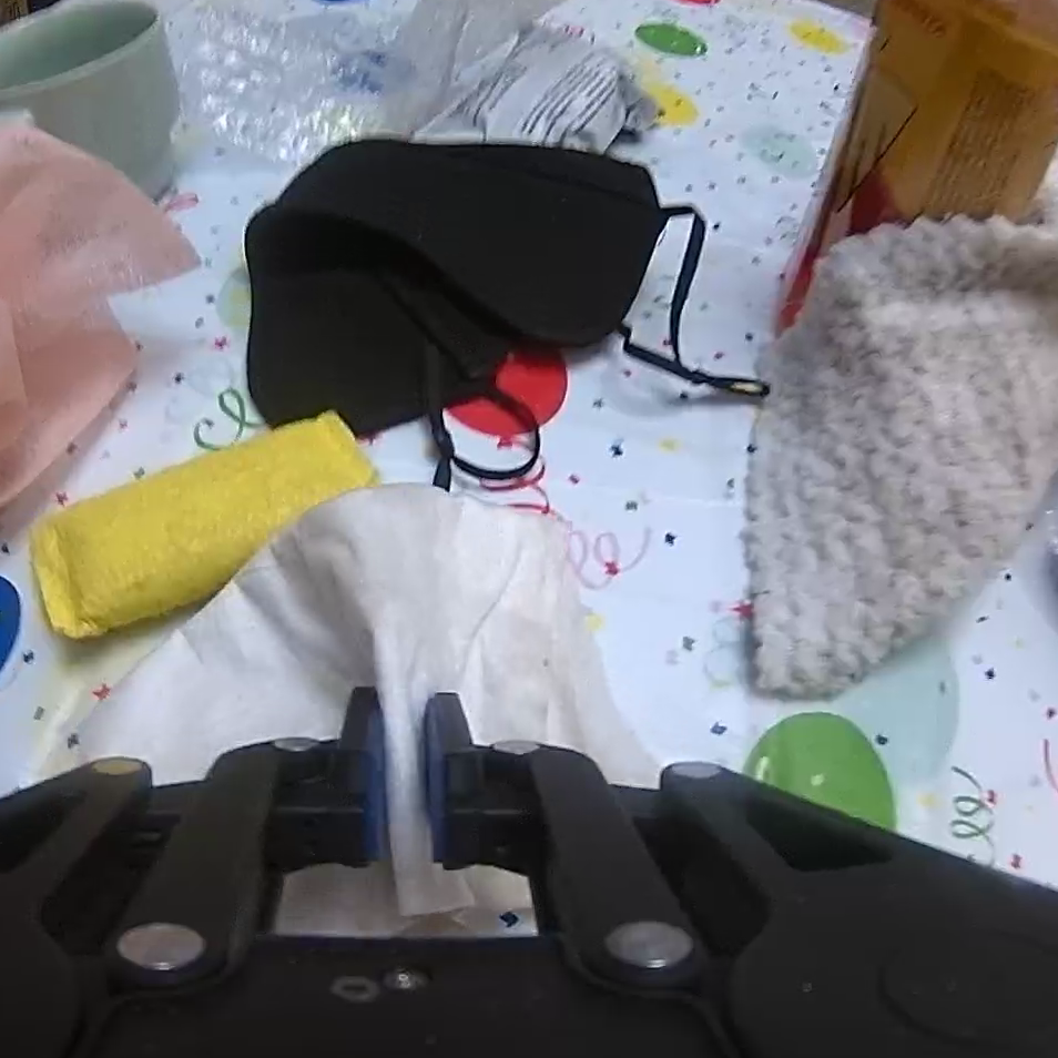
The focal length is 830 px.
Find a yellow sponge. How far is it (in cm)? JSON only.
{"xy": [194, 537], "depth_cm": 18.9}
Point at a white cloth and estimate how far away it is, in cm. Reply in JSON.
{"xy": [427, 603], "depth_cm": 15.1}
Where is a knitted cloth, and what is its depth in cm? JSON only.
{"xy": [926, 426], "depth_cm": 18.0}
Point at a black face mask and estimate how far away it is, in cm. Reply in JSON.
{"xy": [460, 260], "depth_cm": 24.7}
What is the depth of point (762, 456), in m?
0.220
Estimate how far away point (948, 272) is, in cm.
18.7
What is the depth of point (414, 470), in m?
0.224
